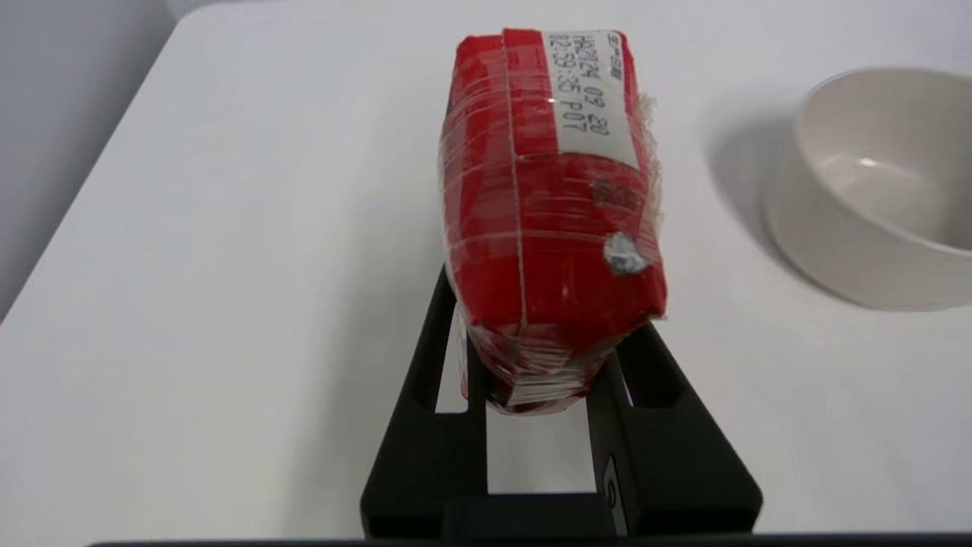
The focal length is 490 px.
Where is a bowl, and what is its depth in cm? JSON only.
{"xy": [862, 259], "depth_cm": 19.8}
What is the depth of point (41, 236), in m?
0.295
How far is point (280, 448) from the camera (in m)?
0.204
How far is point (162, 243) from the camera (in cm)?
26.7
